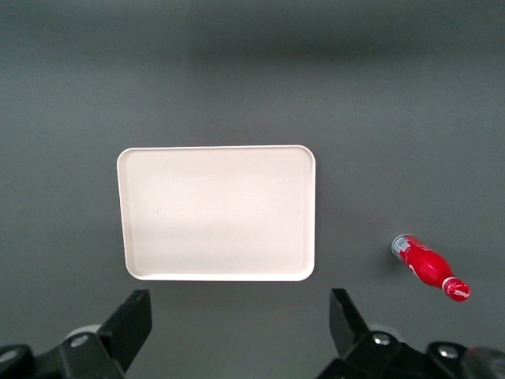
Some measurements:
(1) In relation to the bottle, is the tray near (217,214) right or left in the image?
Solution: left
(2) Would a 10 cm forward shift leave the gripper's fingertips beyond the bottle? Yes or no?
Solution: no
